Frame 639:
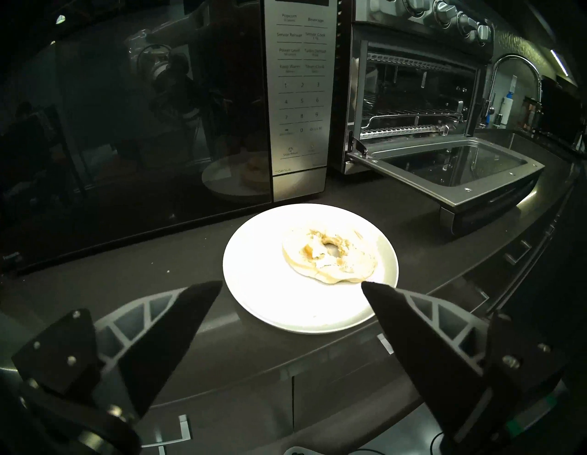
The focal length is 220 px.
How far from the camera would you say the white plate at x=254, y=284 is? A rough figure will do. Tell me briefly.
The white plate at x=254, y=284 sits 223mm from the camera.
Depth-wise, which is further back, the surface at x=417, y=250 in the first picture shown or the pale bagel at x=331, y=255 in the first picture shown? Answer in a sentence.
Of the two, the surface at x=417, y=250 in the first picture shown and the pale bagel at x=331, y=255 in the first picture shown, the farther is the surface at x=417, y=250 in the first picture shown.
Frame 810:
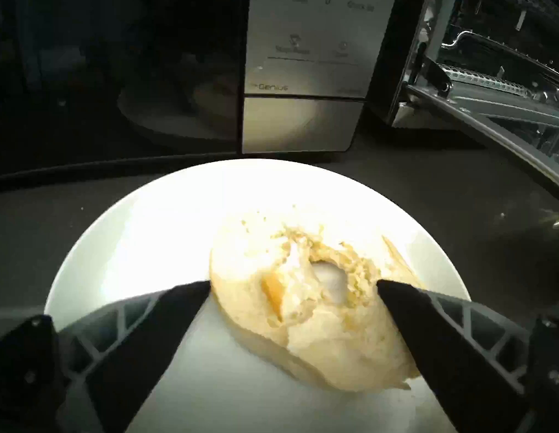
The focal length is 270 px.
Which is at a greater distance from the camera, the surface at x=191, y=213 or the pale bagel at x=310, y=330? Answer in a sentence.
From the camera's viewpoint, the farther of the surface at x=191, y=213 and the pale bagel at x=310, y=330 is the surface at x=191, y=213.
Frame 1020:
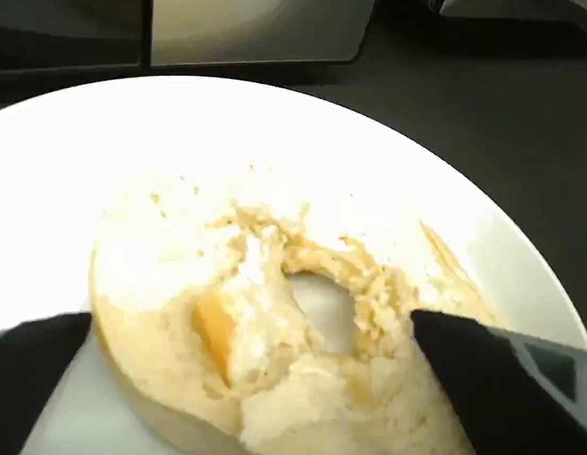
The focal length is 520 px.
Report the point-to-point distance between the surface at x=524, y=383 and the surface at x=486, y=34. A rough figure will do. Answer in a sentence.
The real-world distance between the surface at x=524, y=383 and the surface at x=486, y=34 is approximately 256mm.
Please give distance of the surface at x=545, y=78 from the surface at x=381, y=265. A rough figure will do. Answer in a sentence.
distance from the surface at x=545, y=78 to the surface at x=381, y=265 is roughly 197mm
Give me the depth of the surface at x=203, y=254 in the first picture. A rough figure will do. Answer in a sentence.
The picture puts the surface at x=203, y=254 in the first picture at a depth of 264mm.
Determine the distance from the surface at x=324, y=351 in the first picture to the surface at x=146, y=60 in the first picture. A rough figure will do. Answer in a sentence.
The distance separating the surface at x=324, y=351 in the first picture and the surface at x=146, y=60 in the first picture is roughly 309mm.
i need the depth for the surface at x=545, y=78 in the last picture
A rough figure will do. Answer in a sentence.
The range from the camera to the surface at x=545, y=78 in the last picture is 267mm.
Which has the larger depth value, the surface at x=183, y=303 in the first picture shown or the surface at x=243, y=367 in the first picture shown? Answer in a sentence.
From the camera's viewpoint, the farther of the surface at x=183, y=303 in the first picture shown and the surface at x=243, y=367 in the first picture shown is the surface at x=243, y=367 in the first picture shown.
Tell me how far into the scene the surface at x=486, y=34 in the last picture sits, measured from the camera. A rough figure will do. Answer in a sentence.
Relative to the camera, the surface at x=486, y=34 in the last picture sits at a depth of 286mm.
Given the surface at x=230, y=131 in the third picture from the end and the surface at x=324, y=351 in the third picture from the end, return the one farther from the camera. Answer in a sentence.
Of the surface at x=230, y=131 in the third picture from the end and the surface at x=324, y=351 in the third picture from the end, the one with the larger depth is the surface at x=230, y=131 in the third picture from the end.
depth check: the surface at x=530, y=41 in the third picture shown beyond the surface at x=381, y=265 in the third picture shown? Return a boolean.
true
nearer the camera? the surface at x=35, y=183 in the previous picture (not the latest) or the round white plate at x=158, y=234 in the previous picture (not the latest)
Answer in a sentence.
The nearer to the camera, of the surface at x=35, y=183 in the previous picture (not the latest) and the round white plate at x=158, y=234 in the previous picture (not the latest), is the round white plate at x=158, y=234 in the previous picture (not the latest).
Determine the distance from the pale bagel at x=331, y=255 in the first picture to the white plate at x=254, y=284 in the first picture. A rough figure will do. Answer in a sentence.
The actual distance between the pale bagel at x=331, y=255 in the first picture and the white plate at x=254, y=284 in the first picture is close to 84mm.
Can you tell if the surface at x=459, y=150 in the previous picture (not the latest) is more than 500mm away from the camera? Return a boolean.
false
